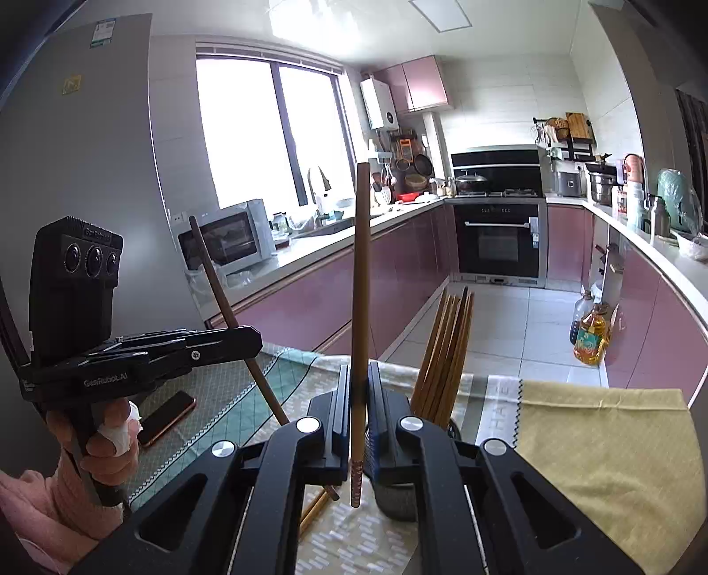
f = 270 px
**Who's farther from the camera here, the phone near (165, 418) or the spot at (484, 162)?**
Probably the spot at (484, 162).

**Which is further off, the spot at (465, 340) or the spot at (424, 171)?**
Probably the spot at (424, 171).

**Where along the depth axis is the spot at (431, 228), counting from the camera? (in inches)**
About 77.4 inches.

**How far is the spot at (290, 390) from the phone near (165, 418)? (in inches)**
About 10.2 inches, straight-line.

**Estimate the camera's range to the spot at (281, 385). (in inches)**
That's 17.6 inches.

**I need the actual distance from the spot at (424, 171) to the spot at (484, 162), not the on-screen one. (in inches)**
25.7 inches or so.

